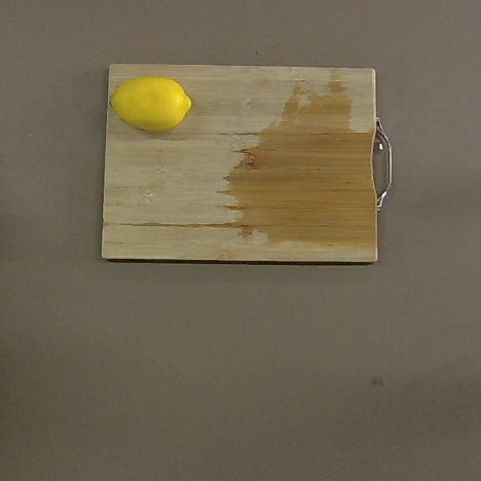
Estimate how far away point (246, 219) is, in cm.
85.7
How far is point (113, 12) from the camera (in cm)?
91.0
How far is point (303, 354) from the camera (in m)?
0.85
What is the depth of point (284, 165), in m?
0.86
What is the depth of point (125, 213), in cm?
85.7
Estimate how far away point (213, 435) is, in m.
0.84
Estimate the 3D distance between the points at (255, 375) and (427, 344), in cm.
21.2
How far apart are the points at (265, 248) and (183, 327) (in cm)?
13.9
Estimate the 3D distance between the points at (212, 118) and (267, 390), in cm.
33.8
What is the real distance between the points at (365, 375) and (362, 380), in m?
0.007
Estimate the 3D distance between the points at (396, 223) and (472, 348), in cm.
17.7
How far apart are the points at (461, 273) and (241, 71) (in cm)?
37.2
